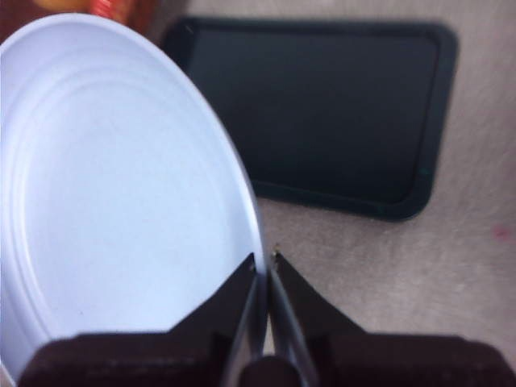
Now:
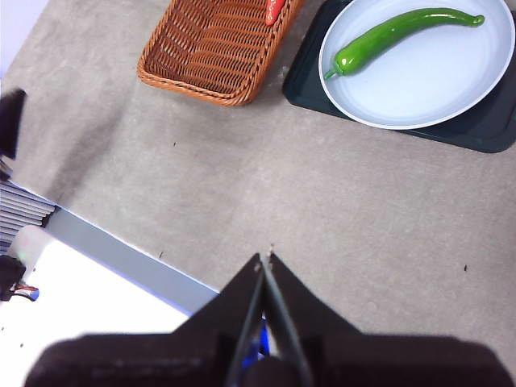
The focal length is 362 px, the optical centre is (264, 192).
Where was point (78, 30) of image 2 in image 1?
out of view
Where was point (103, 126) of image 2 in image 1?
out of view
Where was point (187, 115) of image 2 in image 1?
hidden
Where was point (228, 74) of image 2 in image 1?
hidden
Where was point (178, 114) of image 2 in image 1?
hidden
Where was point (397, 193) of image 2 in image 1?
hidden
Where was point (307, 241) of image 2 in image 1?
hidden
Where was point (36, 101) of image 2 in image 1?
out of view
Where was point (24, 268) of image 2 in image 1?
out of view
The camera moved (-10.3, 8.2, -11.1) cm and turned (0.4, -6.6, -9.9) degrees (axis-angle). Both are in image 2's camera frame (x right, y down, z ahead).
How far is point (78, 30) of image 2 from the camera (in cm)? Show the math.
In image 1: out of view, so can't triangulate
Depth by eye ≈ 69.8 cm
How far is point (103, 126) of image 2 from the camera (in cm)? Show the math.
In image 1: out of view, so can't triangulate
Depth by eye ≈ 59.2 cm
